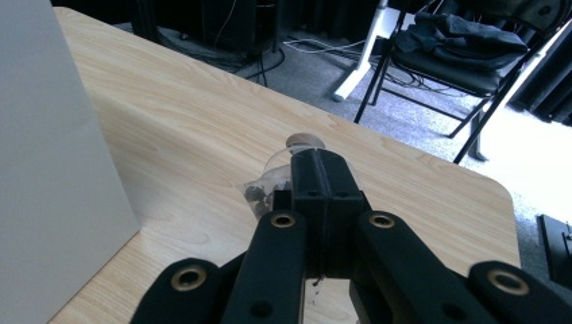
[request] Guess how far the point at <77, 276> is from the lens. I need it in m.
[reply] 0.209 m
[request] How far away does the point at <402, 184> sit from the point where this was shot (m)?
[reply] 0.343 m
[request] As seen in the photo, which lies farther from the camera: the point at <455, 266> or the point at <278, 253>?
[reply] The point at <455, 266>
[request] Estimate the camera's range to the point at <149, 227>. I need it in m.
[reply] 0.262 m
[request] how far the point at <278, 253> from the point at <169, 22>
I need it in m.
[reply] 1.709 m
